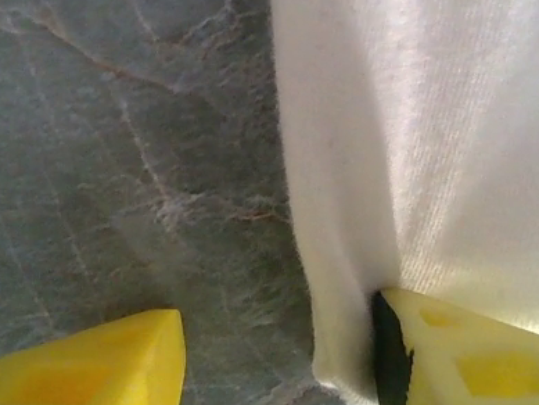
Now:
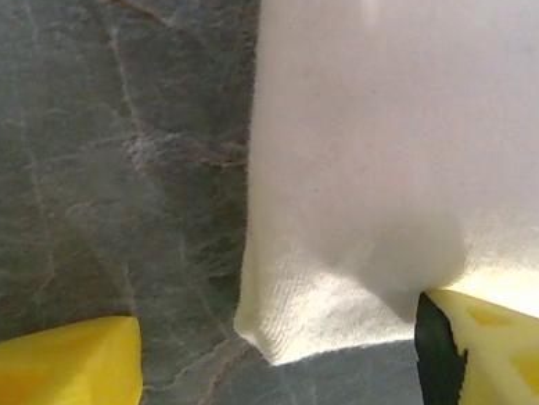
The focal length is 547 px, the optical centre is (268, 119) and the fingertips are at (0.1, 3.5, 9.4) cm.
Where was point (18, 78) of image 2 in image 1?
[45, 160]
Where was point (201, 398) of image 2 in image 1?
out of view
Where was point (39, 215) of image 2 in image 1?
[85, 281]
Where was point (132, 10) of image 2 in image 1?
[137, 82]
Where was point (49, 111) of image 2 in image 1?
[77, 187]
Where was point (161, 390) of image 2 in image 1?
out of view
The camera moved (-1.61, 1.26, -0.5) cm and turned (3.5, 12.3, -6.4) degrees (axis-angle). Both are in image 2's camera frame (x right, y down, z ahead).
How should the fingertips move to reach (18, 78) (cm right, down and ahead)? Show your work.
In image 1: (45, 160)
Lens distortion: small
Corrected for the turn = (45, 160) rotated by (-3.5, -12.3, 6.4) degrees = (-115, 165)
Parallax in x = -115 - 18 = -133 px
Pixels from centre = -115 - 268 = -383 px
Depth = (focal length * move right - pixels from centre * move ahead) / parallax = (547 * (-1.61) - (-383) * (-0.5)) / (-133) = (-880.67 - 191.5) / (-133) = -1072.17 / (-133) = 8.1 cm
Right of the camera = (x - centre x) * depth / focal length = (18 - 268) * 8.1 / 547 = -3.7 cm
Down from the camera = (y - centre y) * depth / focal length = (78 - 119) * 8.1 / 547 = -0.6 cm
Offset = (right, down, depth) - fingertips = (-3.7, -0.6, 8.1) - (0.1, 3.5, 9.4) = (-3.8, -4.1, -1.3) cm
Between the fingers? no
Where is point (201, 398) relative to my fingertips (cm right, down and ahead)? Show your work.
In image 1: out of view, so can't triangulate
Depth ≈ 9.9 cm
Right of the camera = (x - centre x) * depth / focal length = (201 - 268) * 9.9 / 547 = -1.2 cm
Down from the camera = (y - centre y) * depth / focal length = (398 - 119) * 9.9 / 547 = 5.0 cm
Offset = (right, down, depth) - fingertips = (-1.2, 5.0, 9.9) - (0.1, 3.5, 9.4) = (-1.3, 1.5, 0.5) cm
Between the fingers? maybe
